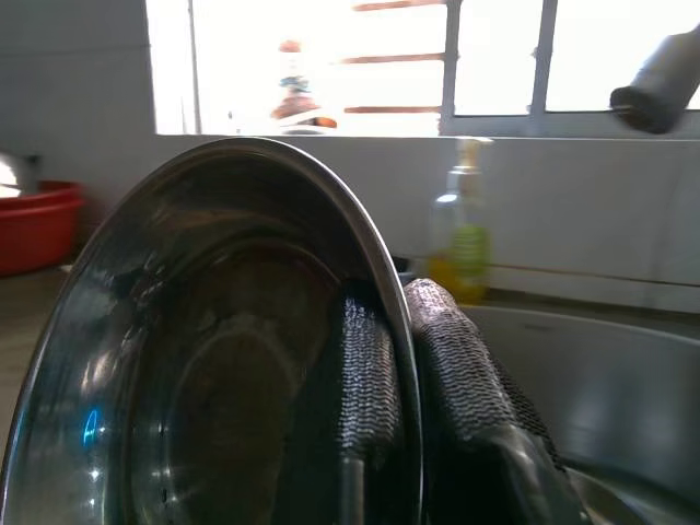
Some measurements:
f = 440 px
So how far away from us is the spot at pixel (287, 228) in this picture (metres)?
0.144
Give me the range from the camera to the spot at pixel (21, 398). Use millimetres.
157
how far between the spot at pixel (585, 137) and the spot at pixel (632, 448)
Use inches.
14.1
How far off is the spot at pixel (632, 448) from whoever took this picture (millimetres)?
467
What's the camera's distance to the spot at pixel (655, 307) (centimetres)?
50.5
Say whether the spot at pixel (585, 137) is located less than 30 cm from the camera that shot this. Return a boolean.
false
